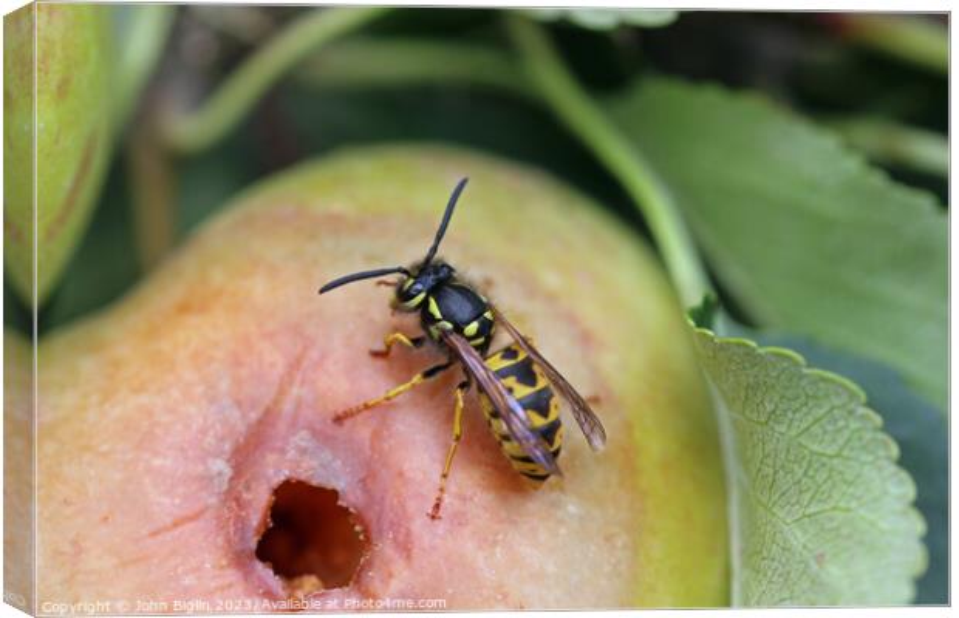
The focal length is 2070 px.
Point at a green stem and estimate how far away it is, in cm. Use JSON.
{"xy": [611, 155], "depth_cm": 13.6}
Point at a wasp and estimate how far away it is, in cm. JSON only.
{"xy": [494, 373], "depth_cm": 11.3}
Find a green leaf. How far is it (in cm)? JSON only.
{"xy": [800, 224], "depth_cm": 13.4}
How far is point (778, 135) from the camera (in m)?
0.14
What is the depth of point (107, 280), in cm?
14.2
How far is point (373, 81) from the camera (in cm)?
15.1
